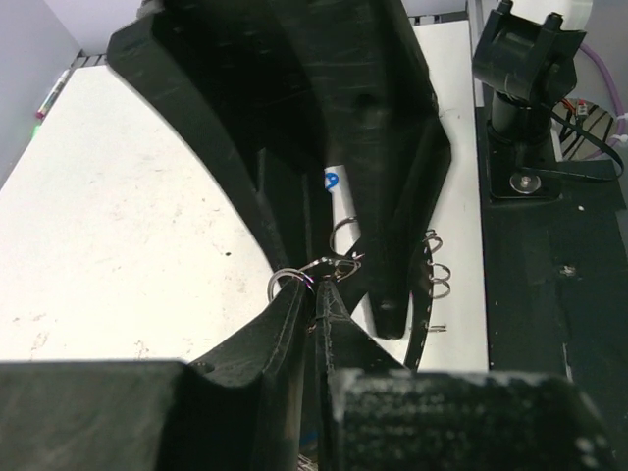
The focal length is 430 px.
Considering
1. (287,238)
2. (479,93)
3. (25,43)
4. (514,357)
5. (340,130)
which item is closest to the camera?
(340,130)

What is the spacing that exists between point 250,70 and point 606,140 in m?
0.467

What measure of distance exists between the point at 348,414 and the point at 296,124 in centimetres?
13.9

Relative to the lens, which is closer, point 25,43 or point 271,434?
point 271,434

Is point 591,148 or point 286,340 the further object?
point 591,148

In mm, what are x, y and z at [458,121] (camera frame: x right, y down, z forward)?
(180, -142, 522)

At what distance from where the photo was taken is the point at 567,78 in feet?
1.242

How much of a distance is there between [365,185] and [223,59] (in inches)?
2.39

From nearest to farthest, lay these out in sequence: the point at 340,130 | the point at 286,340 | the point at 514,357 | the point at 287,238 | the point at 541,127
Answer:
the point at 286,340
the point at 340,130
the point at 287,238
the point at 514,357
the point at 541,127

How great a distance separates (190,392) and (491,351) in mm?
384

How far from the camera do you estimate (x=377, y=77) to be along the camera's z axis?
11.0cm

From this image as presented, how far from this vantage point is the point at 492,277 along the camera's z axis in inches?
15.96

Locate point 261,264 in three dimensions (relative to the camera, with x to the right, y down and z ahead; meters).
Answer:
(-0.059, 0.033, 0.482)

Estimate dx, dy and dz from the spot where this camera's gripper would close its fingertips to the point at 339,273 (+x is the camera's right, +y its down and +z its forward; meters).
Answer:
(0.009, -0.005, 0.002)

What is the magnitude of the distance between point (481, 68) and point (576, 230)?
0.184 m

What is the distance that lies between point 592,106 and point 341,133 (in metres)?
0.495

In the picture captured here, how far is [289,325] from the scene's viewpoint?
0.101 meters

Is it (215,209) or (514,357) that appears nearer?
(514,357)

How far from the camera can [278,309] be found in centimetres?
11.1

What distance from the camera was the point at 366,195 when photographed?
127 mm

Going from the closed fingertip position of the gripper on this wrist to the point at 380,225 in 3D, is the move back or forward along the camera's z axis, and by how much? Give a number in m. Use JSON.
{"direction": "back", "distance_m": 0.019}

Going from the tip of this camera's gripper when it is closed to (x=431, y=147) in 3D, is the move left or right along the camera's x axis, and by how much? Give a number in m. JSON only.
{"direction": "right", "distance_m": 0.044}

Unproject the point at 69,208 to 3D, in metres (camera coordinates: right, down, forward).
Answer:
(-0.349, -0.038, 0.613)

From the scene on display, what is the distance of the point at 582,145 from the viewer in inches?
18.19

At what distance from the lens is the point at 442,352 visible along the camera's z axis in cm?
38.3

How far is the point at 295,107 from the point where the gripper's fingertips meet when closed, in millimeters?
65

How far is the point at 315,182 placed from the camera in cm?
17.1
